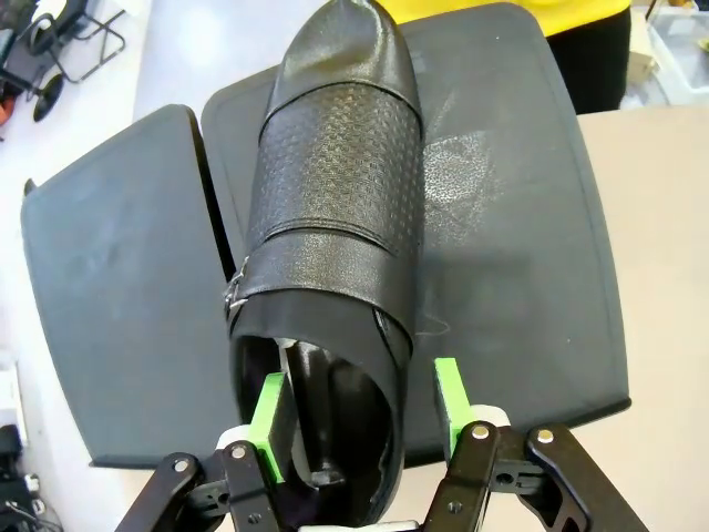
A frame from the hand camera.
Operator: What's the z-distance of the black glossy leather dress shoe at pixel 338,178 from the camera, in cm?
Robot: 15.1
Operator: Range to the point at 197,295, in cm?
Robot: 24.2
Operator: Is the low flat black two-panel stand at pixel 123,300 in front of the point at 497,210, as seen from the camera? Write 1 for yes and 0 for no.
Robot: 0
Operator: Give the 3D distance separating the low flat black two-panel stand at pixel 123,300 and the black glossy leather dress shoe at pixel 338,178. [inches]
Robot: 7.9
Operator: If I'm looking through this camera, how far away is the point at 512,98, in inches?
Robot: 7.6
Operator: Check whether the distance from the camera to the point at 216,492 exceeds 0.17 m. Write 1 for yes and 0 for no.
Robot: 0
